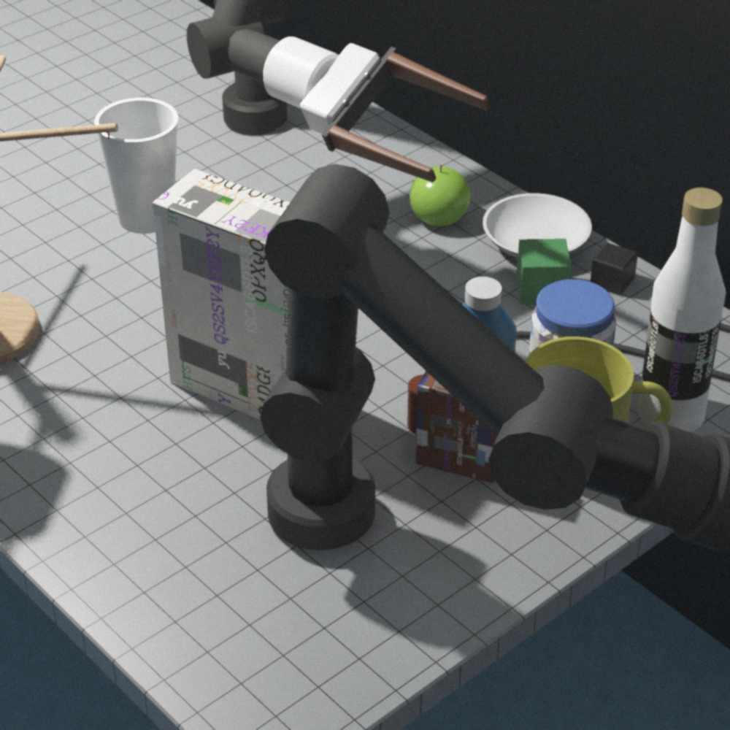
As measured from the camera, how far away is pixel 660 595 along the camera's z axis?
7.841 feet

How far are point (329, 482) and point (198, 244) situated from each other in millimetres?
234

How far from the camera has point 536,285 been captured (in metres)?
1.63

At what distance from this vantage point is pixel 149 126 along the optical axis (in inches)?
59.43

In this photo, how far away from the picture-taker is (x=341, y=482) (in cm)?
137.9

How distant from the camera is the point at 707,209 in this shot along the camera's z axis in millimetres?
1370

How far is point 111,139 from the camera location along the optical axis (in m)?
1.45

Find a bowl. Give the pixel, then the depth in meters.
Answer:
[536,221], 1.748 meters

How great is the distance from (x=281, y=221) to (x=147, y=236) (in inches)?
22.13

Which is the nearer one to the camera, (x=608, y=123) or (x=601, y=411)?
(x=601, y=411)

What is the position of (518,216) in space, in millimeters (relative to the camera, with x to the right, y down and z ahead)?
(158, -153, 1749)

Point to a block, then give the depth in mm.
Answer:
(614, 268), 1643 mm

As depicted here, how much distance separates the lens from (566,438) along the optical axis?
1134mm

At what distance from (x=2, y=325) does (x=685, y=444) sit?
712 millimetres

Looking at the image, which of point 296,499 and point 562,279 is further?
point 562,279

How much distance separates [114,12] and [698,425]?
0.98 m

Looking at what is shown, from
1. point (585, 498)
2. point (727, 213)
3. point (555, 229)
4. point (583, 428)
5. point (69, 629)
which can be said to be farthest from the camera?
point (727, 213)

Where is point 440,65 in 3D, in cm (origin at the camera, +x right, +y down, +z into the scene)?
(10.0, -39.6, 225.0)

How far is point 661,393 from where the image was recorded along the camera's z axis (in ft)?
4.71
